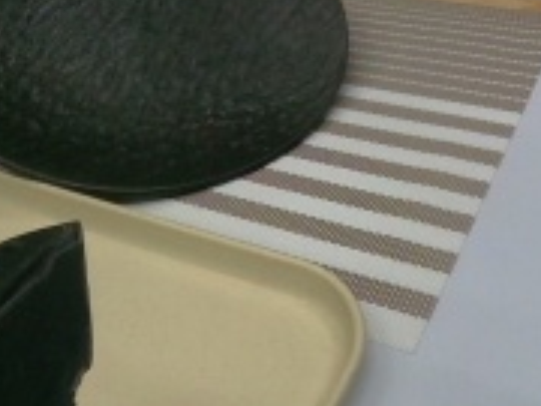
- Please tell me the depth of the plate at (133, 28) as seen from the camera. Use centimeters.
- That's 33.1 centimetres.
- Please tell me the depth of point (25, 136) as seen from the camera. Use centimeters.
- That's 29.1 centimetres.
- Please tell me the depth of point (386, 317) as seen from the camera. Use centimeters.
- That's 21.4 centimetres.
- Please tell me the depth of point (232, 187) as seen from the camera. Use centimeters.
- That's 27.9 centimetres.
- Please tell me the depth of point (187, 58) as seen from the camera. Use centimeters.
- That's 32.5 centimetres.
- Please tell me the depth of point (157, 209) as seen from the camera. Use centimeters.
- That's 27.4 centimetres.
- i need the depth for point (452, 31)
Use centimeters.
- 37.7 centimetres.
